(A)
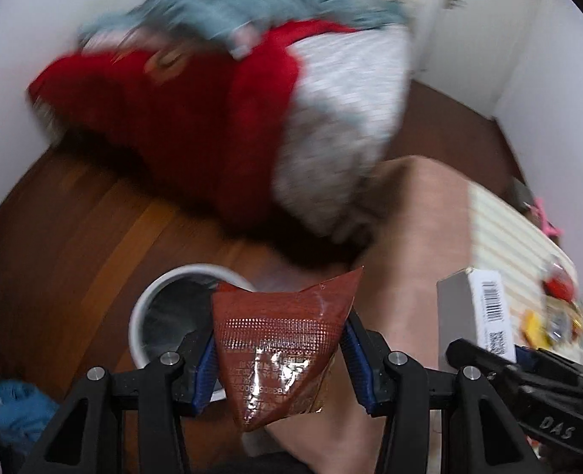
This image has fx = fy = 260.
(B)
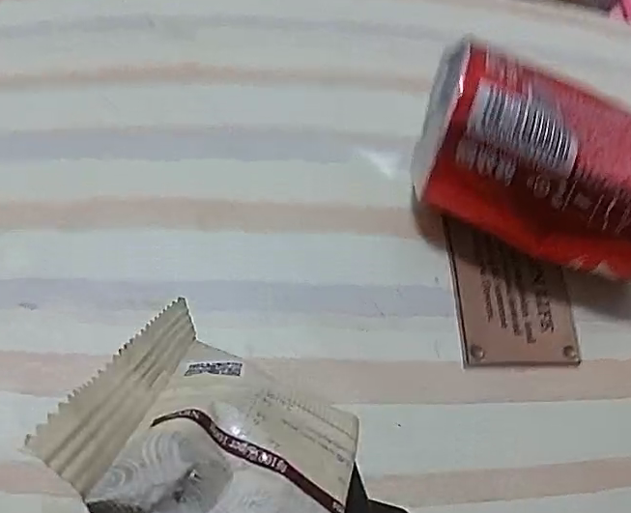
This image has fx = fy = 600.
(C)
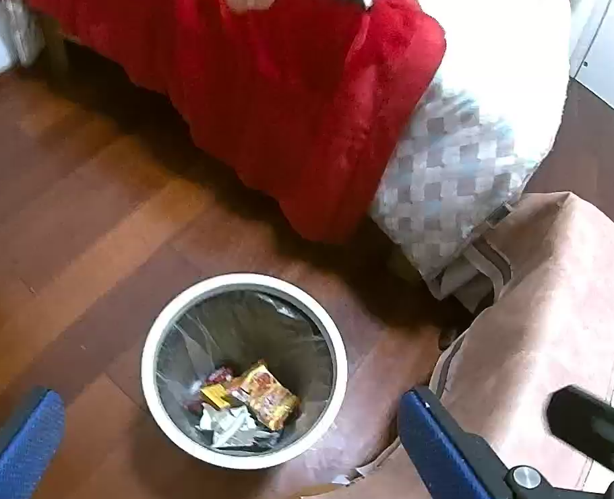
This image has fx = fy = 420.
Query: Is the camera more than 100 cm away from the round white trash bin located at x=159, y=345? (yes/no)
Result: No
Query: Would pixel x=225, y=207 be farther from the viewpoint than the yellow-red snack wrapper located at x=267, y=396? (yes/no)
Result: Yes
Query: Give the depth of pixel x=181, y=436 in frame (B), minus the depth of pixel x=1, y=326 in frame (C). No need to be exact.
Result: -58 cm
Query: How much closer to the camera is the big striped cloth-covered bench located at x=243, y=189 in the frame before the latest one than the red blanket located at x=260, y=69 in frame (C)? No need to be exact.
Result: 44 cm
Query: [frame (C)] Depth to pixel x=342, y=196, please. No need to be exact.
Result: 73 cm
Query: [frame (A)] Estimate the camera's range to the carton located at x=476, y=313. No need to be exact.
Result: 16 cm
